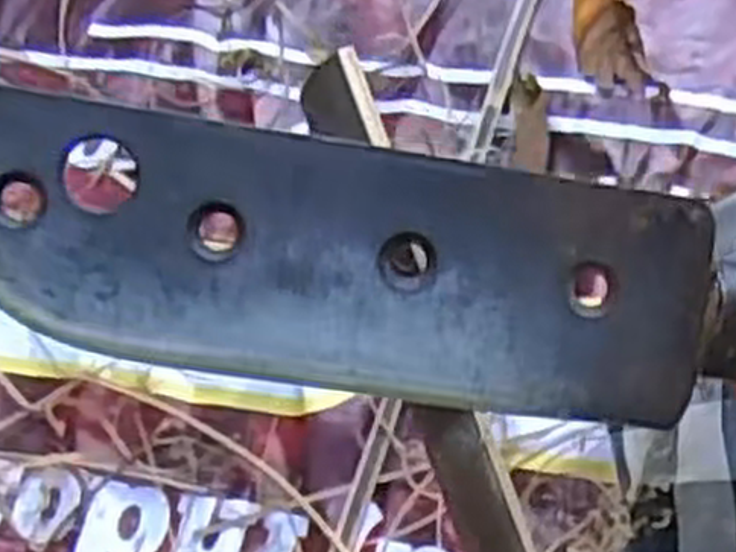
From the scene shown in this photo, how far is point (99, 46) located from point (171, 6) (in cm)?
5.4

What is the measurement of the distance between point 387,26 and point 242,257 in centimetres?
49.0

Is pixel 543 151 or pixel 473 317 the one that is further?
pixel 543 151

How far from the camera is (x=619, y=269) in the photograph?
1.119 ft

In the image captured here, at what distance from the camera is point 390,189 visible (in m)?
0.342

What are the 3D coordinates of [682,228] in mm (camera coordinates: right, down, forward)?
(90, -14, 339)

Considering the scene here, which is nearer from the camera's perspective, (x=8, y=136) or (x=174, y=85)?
(x=8, y=136)

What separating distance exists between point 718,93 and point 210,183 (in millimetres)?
442

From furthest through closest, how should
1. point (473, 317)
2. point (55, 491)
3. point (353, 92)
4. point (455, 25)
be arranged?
1. point (455, 25)
2. point (55, 491)
3. point (353, 92)
4. point (473, 317)

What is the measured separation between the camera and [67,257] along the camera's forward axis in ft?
1.140

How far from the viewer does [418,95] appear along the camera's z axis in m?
0.761

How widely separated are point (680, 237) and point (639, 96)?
15.19 inches

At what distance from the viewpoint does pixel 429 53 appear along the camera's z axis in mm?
769

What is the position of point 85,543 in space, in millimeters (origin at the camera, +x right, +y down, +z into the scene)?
(-144, 139, 658)

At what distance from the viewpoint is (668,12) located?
0.743 m

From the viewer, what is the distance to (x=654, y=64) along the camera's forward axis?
0.715 meters

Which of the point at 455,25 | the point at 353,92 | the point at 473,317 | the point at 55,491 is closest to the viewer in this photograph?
the point at 473,317

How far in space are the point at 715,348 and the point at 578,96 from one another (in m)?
0.407

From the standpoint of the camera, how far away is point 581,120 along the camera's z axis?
71.2cm

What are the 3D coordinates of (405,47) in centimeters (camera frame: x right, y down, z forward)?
(2.4, -14.4, 77.1)

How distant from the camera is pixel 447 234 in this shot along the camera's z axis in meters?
0.343

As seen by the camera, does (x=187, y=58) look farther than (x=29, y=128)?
Yes

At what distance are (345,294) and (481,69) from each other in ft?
1.445
